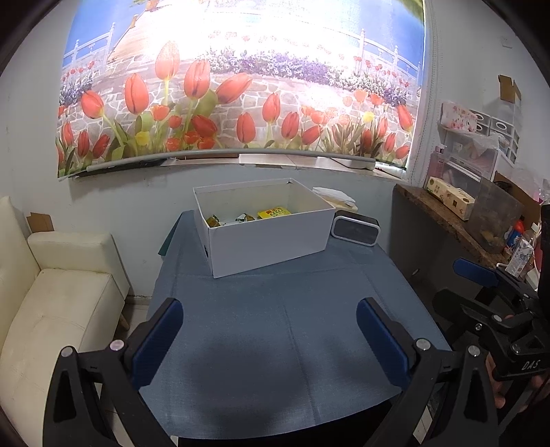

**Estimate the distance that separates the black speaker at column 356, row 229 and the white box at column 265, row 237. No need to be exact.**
28 cm

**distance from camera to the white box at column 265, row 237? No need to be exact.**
41 cm

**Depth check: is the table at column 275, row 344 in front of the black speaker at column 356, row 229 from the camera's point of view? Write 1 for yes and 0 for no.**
1

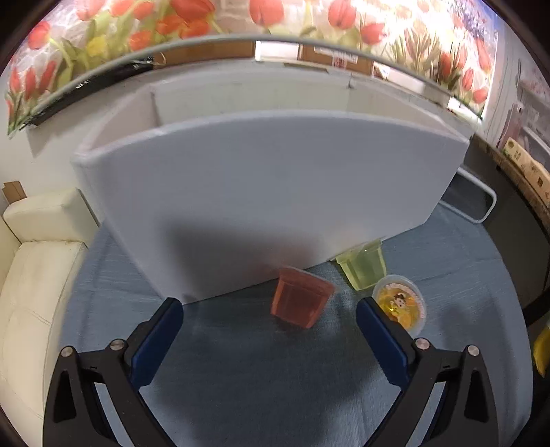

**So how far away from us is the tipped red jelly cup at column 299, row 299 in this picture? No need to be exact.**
12 cm

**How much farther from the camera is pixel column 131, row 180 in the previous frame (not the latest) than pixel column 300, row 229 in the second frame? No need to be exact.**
50 cm

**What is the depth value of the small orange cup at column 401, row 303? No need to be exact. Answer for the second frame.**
12 cm

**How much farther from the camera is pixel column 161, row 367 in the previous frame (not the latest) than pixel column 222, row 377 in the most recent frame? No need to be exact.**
13 cm

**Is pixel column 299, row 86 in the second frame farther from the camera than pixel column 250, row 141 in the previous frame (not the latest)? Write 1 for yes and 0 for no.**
0

